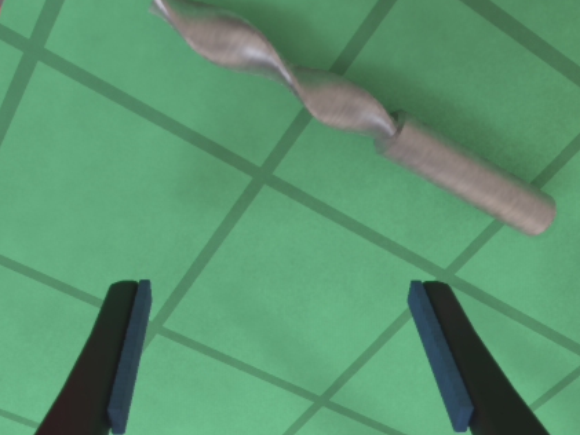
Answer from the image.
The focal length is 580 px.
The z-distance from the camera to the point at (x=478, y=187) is 12 centimeters.
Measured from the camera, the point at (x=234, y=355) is 16 centimeters away.
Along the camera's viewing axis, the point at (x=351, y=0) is 11 centimeters out.
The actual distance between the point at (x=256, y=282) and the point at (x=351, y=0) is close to 7 centimeters.
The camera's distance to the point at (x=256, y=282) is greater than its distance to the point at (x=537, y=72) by 3 centimeters.
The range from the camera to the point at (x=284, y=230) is 14 centimeters.
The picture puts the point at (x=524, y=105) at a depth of 13 centimeters.
